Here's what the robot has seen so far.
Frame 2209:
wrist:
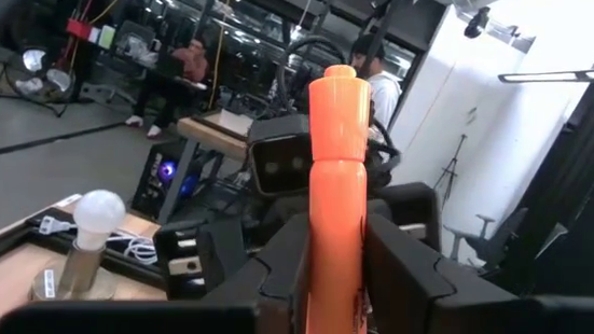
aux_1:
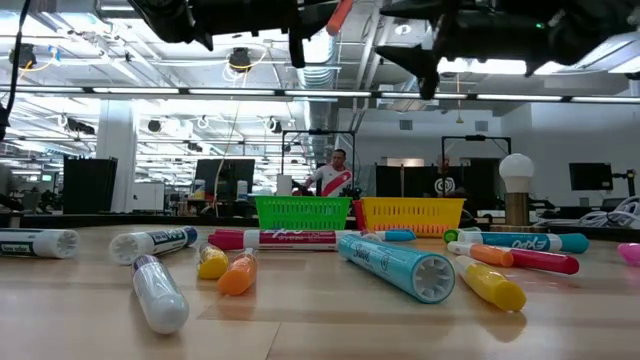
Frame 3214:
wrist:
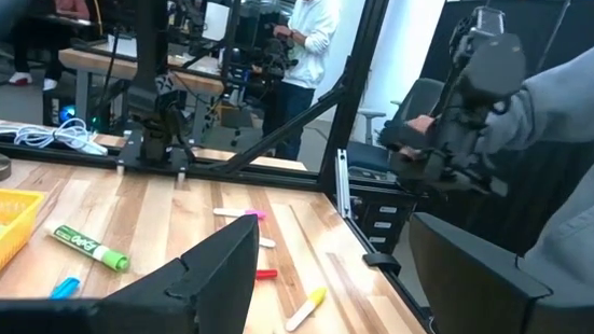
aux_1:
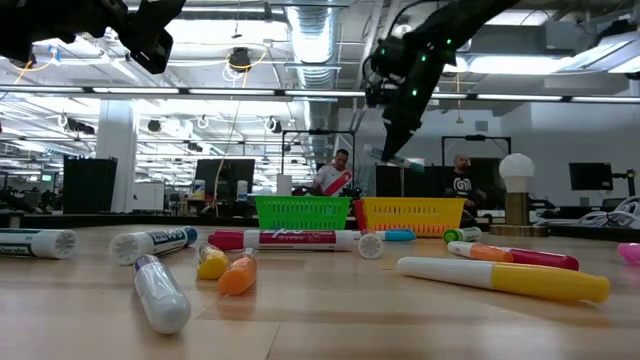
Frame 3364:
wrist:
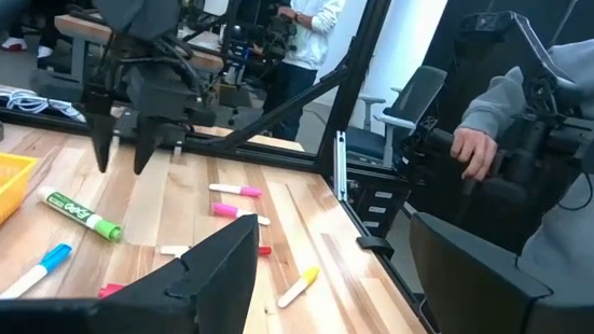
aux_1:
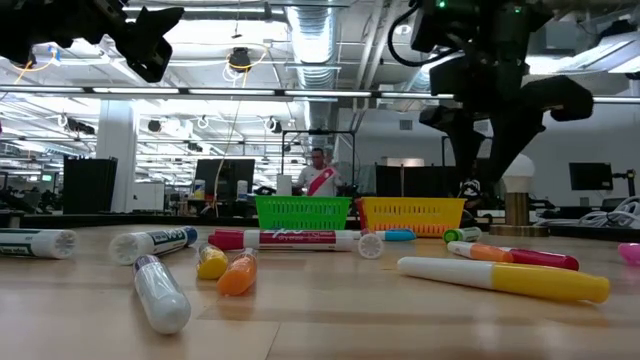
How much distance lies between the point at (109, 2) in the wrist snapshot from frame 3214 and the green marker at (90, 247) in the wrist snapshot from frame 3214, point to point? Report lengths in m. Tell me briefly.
About 4.03 m.
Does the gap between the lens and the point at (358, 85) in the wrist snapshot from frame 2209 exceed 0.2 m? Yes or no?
no
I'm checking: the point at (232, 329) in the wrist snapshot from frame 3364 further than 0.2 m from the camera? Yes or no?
no
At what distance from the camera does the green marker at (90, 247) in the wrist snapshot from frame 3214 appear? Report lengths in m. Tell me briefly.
Depth: 0.42 m.
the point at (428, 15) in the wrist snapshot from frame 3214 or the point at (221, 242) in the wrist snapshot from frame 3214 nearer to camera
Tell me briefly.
Going with the point at (221, 242) in the wrist snapshot from frame 3214.
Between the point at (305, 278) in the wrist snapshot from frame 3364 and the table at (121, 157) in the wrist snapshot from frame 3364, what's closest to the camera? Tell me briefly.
It looks like the point at (305, 278) in the wrist snapshot from frame 3364 is nearer.
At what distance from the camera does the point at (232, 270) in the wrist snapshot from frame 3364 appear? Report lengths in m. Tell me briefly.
Estimated at 0.08 m.
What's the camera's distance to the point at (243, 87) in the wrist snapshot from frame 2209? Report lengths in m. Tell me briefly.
Approximately 4.30 m.
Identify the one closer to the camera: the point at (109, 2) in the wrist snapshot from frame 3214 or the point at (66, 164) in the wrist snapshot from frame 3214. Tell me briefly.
The point at (66, 164) in the wrist snapshot from frame 3214, by the look of it.
